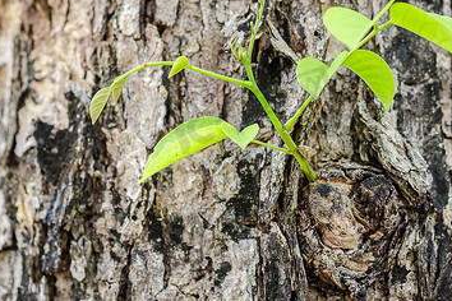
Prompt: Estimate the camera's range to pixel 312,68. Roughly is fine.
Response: I'd estimate 26 centimeters.

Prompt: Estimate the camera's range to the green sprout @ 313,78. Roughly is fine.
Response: I'd estimate 25 centimeters.

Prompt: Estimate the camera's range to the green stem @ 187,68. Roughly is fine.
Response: I'd estimate 28 centimeters.

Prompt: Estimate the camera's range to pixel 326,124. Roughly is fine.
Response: I'd estimate 33 centimeters.

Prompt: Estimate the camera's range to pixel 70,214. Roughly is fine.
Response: I'd estimate 34 centimeters.

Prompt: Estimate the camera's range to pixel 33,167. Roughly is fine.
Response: I'd estimate 36 centimeters.

